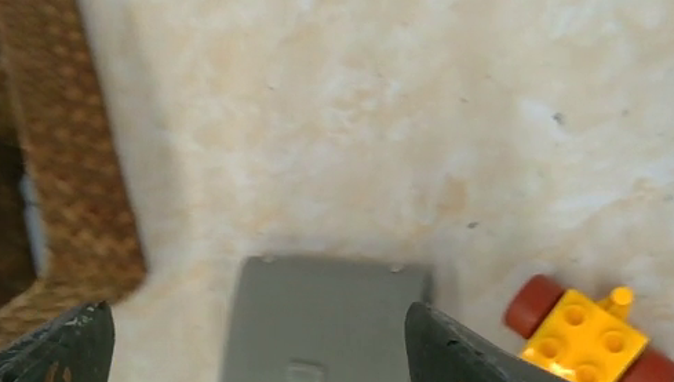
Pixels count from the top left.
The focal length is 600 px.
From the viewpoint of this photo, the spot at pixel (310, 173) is 33.4 centimeters away.
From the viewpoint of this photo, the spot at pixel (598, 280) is 26.2 centimeters away.
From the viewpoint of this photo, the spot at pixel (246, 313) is 31.3 centimeters away.
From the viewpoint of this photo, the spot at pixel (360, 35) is 33.3 centimeters away.
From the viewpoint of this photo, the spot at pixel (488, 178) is 28.9 centimeters away.
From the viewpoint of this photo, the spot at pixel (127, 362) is 37.5 centimeters away.
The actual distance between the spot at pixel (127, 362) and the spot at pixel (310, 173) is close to 17.9 centimeters.
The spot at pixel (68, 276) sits 32.2 centimeters from the camera.
